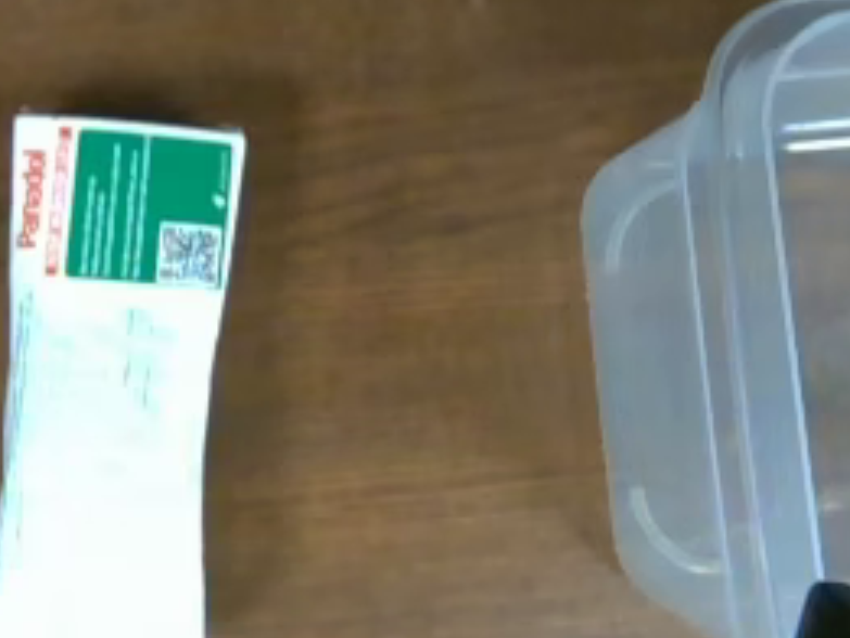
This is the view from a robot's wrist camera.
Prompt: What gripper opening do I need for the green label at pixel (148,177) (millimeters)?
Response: Just about 34 mm.

